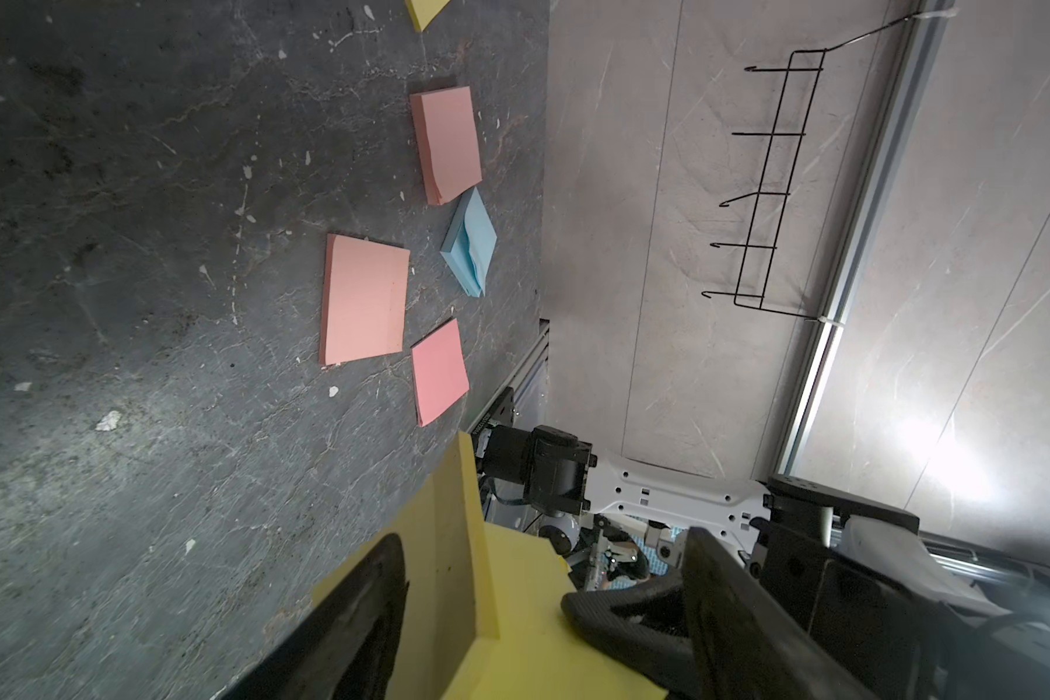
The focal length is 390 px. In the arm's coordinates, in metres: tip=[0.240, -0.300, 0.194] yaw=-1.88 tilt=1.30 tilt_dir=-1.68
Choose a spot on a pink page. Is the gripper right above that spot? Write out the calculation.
Pink page: pixel (366, 268)
Where the gripper would land: (82, 446)
Error right in the image ≈ 0.146 m
Error up in the image ≈ 0.043 m
Image right, in the arm's axes = (cos(yaw), sin(yaw)) = (cos(-1.88), sin(-1.88)) = (-0.304, -0.953)
Image up, in the arm's axes = (-sin(yaw), cos(yaw)) = (0.953, -0.304)
Move = error right * image right + error up * image up = 0.146 * (-0.304, -0.953) + 0.043 * (0.953, -0.304) = (-0.003, -0.152) m
Target = tip + move = (0.240, -0.300) + (-0.003, -0.152) = (0.237, -0.452) m
Length of the move = sqrt((-0.003)^2 + (-0.152)^2) = 0.152 m
Lined up (within 0.02 m)? 0.152 >= 0.02, so no
